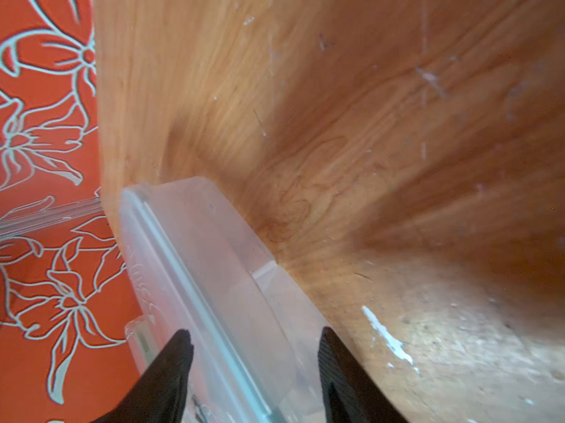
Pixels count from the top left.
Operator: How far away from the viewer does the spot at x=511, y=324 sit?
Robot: 90 mm
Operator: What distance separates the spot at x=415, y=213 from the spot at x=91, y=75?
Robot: 526 mm
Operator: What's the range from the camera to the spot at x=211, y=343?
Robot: 109 mm
